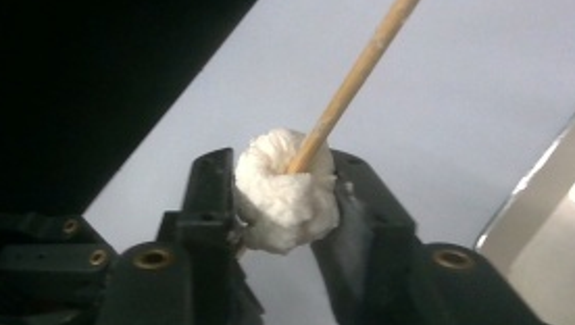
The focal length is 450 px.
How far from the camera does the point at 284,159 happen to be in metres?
0.098

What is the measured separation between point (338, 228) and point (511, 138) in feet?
0.510

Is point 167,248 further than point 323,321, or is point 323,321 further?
point 323,321

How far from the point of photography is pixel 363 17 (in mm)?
330

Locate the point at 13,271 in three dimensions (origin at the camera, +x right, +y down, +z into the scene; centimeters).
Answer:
(-9.8, 4.0, 15.1)

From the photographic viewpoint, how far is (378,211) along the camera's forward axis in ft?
0.269

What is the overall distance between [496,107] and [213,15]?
0.815 m

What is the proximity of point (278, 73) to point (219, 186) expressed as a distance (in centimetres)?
27.8

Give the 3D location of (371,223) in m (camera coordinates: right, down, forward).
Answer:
(0.014, 0.010, 0.078)

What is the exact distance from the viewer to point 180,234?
0.076m

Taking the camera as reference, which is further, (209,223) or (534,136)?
(534,136)

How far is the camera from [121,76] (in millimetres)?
906

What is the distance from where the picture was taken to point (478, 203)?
0.211m

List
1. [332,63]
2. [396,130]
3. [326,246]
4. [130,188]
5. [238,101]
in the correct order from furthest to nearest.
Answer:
[130,188] > [238,101] > [332,63] > [396,130] > [326,246]

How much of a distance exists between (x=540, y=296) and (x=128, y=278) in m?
0.164

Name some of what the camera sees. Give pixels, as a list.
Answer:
- skewer (380, 38)

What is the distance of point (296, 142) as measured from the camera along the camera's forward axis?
0.336 ft

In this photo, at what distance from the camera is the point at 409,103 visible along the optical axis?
0.264 m
